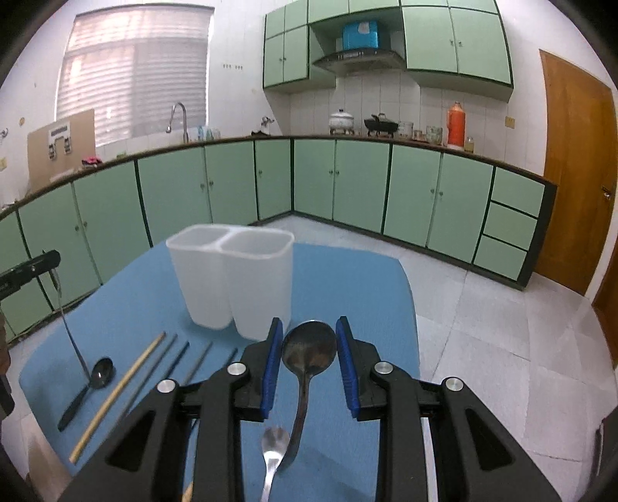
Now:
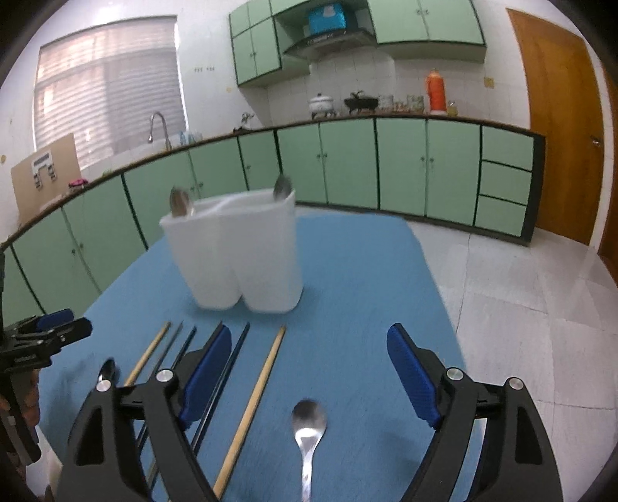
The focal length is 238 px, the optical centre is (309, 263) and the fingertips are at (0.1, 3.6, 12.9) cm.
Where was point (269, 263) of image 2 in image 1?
[262, 301]
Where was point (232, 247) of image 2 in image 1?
[231, 281]
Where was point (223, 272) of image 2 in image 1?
[219, 299]
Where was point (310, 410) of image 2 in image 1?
[277, 435]
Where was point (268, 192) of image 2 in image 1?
[271, 230]
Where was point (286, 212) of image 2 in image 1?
[284, 259]
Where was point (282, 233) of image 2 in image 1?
[278, 276]
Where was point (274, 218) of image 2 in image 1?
[272, 263]
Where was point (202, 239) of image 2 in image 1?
[204, 268]
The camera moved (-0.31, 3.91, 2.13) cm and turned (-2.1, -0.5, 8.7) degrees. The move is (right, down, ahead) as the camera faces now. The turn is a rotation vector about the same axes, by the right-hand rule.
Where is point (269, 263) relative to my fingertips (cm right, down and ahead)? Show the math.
Match in image 1: (262, 301)
Lens distortion: small
Without the rotation = (262, 301) rotated by (2.1, 0.5, -8.7) degrees = (270, 299)
Shift in y = 299 − 263 = 36 px
Pixels from centre = 299 − 263 = 36 px
Depth = (focal length × move down − pixels from centre × move ahead) ÷ shift = (238 × 3.91 − 36 × 2.13) ÷ 36 = (930.58 − 76.68) ÷ 36 = 853.9 ÷ 36 = 23.7 cm
Right of the camera = (x − centre x) × depth ÷ focal length = (269 − 309) × 23.7 ÷ 238 = -4.0 cm
Down from the camera = (y − centre y) × depth ÷ focal length = (263 − 263) × 23.7 ÷ 238 = 0.0 cm
From the fingertips = (right, down, depth) − fingertips = (-4.0, 0.0, 23.7) − (0.1, 3.6, 12.9) = (-4.1, -3.6, 10.8) cm
Between the fingers? no
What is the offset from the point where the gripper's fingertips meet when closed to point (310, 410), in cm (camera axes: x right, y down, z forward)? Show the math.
Match in image 1: (277, 435)
Lens distortion: too large to triangulate
Depth by eye ≈ 15.6 cm
Right of the camera ≈ 0.1 cm
Down from the camera ≈ 11.2 cm
From the fingertips = (right, down, depth) − fingertips = (0.1, 11.2, 15.6) − (0.1, 3.6, 12.9) = (0.0, 7.6, 2.7) cm
Between the fingers? no
